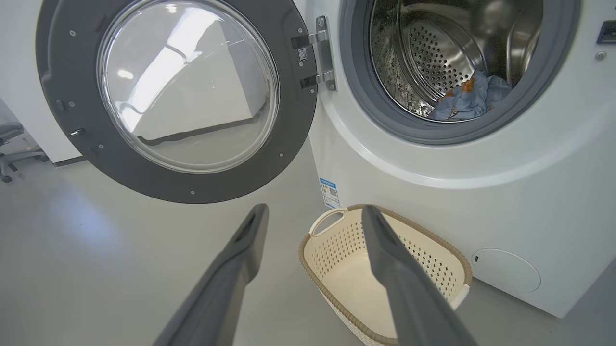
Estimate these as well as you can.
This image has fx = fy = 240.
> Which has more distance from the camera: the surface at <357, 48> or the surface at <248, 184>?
The surface at <248, 184>
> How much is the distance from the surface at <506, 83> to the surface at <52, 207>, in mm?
About 1927 millimetres
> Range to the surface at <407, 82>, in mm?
About 645 millimetres
